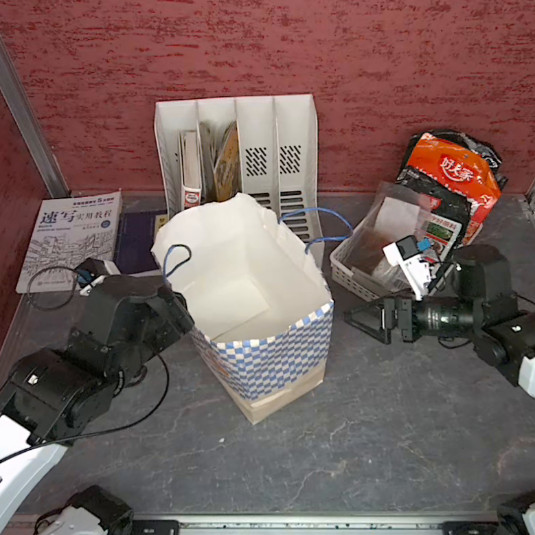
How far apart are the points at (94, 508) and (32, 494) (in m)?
0.237
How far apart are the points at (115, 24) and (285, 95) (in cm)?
35.6
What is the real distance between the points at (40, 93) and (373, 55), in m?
0.696
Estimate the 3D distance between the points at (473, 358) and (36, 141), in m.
1.037
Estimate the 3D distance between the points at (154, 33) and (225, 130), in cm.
22.3
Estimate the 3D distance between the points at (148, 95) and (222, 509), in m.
0.803
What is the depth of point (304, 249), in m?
0.773
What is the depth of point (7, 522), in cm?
44.2
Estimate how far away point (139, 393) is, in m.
0.912
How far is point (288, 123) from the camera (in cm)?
108.3
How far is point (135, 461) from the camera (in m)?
0.837
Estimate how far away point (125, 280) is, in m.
0.533
